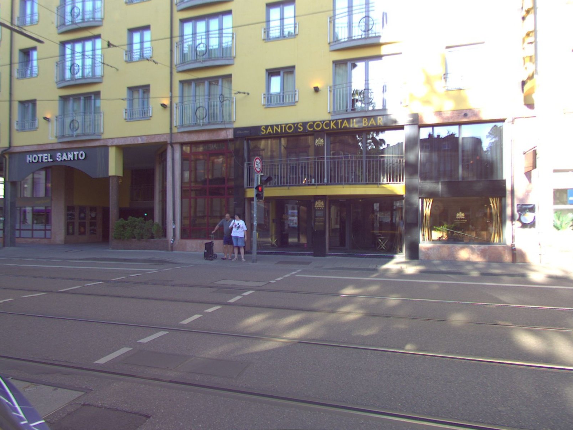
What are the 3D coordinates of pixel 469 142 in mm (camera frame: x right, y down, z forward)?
(6719, -2578, 12973)

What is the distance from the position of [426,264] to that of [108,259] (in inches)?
469

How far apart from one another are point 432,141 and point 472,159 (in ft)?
5.15

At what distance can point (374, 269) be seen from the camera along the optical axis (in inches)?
441

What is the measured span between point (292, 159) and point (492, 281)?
8761 millimetres

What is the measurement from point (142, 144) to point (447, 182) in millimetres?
13453

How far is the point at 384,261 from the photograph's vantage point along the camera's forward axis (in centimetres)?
1276

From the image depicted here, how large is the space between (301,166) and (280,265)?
4.48 m

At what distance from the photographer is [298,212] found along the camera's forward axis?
24.1m

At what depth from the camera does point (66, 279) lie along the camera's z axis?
9.39m

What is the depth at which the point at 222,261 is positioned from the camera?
43.9 ft

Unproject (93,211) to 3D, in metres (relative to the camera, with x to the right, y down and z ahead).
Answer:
(-12.89, -0.19, 24.10)

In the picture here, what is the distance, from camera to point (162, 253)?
1572cm

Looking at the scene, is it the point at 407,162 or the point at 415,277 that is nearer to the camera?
the point at 415,277

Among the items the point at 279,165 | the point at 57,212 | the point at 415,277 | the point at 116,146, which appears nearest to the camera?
the point at 415,277

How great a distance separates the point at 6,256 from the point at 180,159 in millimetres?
8734

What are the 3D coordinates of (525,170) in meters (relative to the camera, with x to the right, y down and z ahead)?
(8.10, -1.46, 11.95)

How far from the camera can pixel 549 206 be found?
39.2 ft

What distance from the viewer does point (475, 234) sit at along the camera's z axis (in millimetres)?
16000

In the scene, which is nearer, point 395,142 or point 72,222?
point 395,142

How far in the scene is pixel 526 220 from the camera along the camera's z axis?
1208 cm

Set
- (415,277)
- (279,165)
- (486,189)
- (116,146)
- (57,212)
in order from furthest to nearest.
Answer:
(57,212) > (116,146) > (279,165) > (486,189) > (415,277)

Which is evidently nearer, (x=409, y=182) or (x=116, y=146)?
(x=409, y=182)
